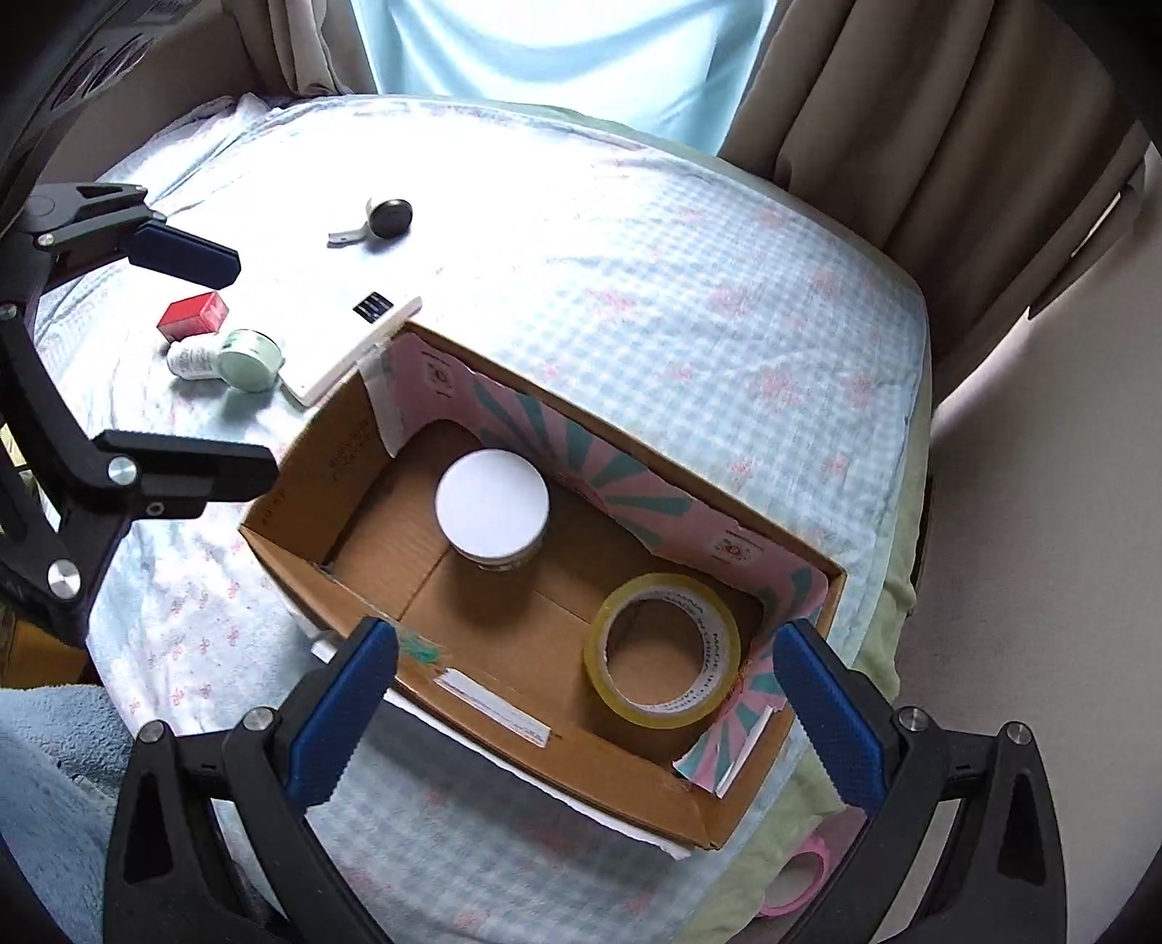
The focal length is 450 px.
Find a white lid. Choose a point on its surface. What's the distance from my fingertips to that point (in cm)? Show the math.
Where the fingertips would meet: at (585, 619), depth ≈ 12.9 cm
White lid: at (490, 499), depth ≈ 26.6 cm
Ahead = object depth - fingertip depth = 26.6 - 12.9 = 13.7 cm
Right of the fingertips ≈ -5.6 cm
Down from the fingertips ≈ -3.4 cm
Straight-line distance = √(ahead² + right² + down²) = √(13.7² + (-5.6)² + (-3.4)²) = 15.2 cm
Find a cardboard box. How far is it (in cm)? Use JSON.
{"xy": [345, 529], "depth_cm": 30.5}
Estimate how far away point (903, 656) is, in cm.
44.9
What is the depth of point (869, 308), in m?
0.431
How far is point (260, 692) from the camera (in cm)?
25.1
